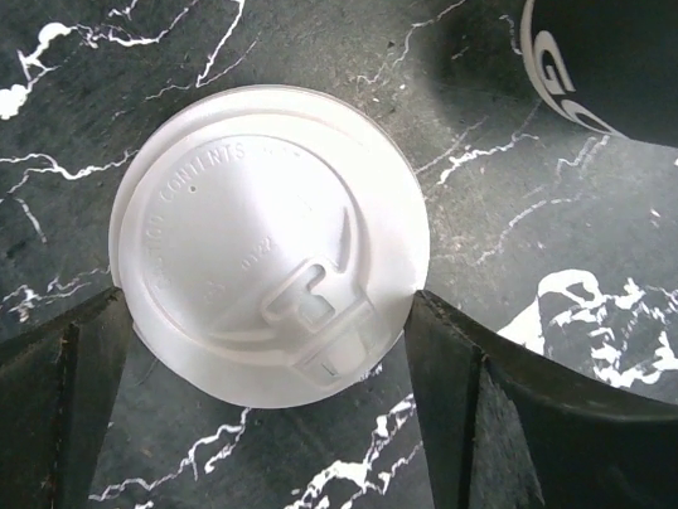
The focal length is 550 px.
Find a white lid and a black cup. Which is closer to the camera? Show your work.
White lid: pixel (269, 243), depth ≈ 14.1 cm
Black cup: pixel (614, 54), depth ≈ 11.7 cm
Comparison: 11.7 < 14.1
Answer: black cup
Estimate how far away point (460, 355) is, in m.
0.104
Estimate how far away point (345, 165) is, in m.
0.137
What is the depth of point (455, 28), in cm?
16.9
